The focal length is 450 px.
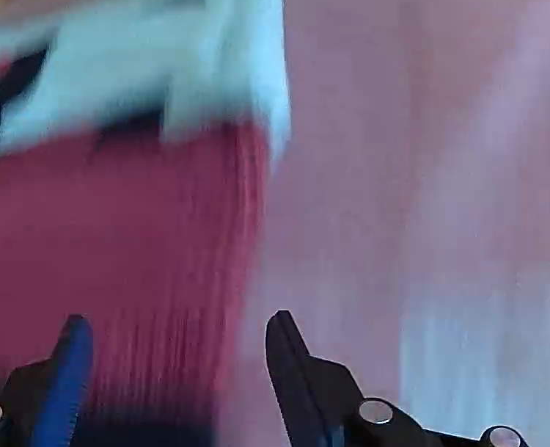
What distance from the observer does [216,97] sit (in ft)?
0.89

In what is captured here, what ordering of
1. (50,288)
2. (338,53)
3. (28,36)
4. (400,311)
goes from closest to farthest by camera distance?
(400,311) → (50,288) → (338,53) → (28,36)

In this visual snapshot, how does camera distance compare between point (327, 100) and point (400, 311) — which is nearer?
point (400, 311)

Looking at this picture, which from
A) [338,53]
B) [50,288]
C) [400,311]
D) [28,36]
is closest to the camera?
[400,311]

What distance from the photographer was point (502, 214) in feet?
0.66

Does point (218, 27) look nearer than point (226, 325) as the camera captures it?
No

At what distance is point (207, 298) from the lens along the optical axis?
20.9 cm

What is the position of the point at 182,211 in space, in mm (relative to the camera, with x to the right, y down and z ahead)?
(-48, -6, 235)

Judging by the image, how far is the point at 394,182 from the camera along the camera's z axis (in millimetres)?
222

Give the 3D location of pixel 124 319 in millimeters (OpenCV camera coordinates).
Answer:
(-73, 48, 212)

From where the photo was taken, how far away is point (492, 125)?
223mm

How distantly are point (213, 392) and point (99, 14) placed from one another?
0.35 meters

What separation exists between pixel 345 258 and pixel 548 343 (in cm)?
10.5

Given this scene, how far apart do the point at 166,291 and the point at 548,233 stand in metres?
0.19

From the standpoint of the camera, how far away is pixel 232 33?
0.981 ft

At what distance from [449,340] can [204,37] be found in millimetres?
255

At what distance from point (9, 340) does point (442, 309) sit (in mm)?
227

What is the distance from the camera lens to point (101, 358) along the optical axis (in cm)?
20.4

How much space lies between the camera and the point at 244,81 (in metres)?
0.26

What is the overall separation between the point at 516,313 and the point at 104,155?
250 millimetres

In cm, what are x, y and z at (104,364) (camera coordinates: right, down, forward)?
(-8.1, 7.0, 20.2)

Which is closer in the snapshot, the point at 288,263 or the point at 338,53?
the point at 288,263

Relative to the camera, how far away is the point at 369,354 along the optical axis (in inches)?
7.34
